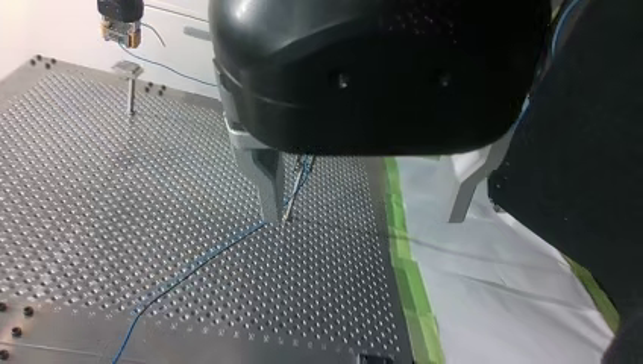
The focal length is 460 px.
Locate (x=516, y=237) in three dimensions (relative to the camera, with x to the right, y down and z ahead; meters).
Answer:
(0.421, 0.091, 1.027)

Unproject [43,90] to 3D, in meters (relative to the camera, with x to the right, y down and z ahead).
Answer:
(-0.571, -0.214, 0.931)

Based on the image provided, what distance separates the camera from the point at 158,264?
0.663m

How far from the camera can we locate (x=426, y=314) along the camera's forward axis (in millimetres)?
738

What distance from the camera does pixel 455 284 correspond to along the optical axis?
823mm

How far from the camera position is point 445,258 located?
878 millimetres

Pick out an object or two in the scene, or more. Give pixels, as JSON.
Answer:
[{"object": "thin post", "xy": [290, 199]}]

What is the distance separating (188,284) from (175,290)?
21 mm

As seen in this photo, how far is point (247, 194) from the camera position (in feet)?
2.793

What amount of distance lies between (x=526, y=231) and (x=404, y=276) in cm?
43.1

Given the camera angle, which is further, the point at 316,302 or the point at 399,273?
the point at 399,273

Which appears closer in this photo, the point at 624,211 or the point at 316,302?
the point at 316,302

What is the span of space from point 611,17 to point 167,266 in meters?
0.908

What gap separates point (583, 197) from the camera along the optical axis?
0.975 metres

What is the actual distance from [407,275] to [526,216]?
43.8 cm

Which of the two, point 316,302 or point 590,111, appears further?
point 590,111

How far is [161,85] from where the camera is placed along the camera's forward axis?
1.084 m

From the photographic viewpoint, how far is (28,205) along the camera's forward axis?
68.1 centimetres
